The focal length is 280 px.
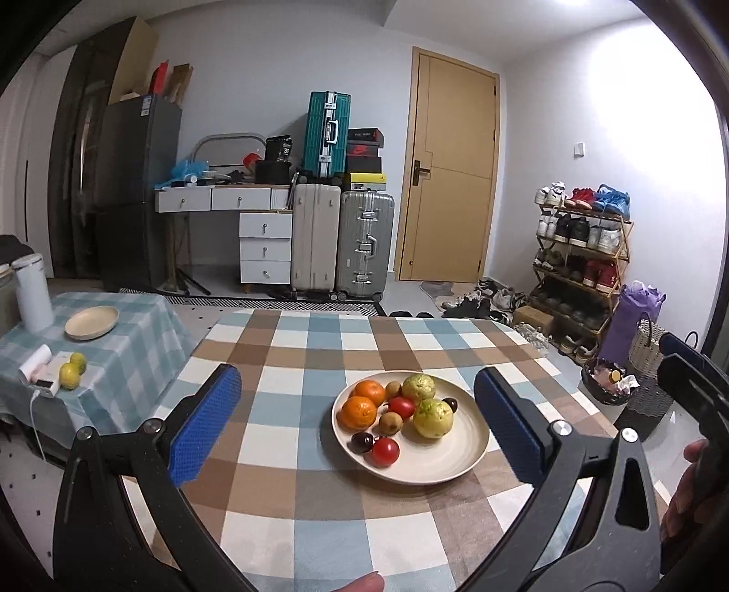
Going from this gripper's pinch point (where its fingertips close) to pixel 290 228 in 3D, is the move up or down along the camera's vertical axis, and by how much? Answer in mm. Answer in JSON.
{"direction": "up", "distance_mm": 399}

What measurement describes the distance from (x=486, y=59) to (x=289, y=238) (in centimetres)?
273.1

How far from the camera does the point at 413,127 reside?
215.0cm

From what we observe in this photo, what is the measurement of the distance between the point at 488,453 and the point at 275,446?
0.259 metres

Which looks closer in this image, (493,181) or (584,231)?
(584,231)

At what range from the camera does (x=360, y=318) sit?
636 millimetres

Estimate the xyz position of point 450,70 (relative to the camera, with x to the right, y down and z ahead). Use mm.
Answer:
(890, -2055, 1993)

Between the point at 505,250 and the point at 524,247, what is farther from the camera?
the point at 505,250

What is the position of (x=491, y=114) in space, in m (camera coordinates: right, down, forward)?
(1.337, -1.710, 2.194)

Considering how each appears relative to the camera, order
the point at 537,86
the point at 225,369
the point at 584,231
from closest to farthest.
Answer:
the point at 225,369
the point at 584,231
the point at 537,86

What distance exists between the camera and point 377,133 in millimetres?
1814

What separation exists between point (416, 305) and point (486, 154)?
1.688 metres

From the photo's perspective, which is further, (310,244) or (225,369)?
(310,244)

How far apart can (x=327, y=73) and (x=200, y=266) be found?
2.003 metres

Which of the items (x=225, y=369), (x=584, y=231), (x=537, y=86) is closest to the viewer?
(x=225, y=369)

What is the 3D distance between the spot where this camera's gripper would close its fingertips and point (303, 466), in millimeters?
211

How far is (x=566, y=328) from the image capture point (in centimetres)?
144.1

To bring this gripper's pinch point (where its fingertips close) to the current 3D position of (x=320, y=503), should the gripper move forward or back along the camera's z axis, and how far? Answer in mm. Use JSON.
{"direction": "forward", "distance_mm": 79}

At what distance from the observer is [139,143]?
4.325 feet

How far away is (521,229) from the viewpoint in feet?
7.237

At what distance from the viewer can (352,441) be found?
27.6 cm

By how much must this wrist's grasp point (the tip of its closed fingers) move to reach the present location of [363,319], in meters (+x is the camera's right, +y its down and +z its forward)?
(0.013, 0.044, 0.508)

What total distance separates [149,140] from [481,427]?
226.4cm

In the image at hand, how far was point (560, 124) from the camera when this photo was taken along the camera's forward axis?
1.530 m

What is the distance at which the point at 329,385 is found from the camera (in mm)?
400

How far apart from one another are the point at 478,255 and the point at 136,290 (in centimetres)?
311.4

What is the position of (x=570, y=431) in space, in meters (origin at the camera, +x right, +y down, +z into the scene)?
(0.064, 0.044, 0.057)
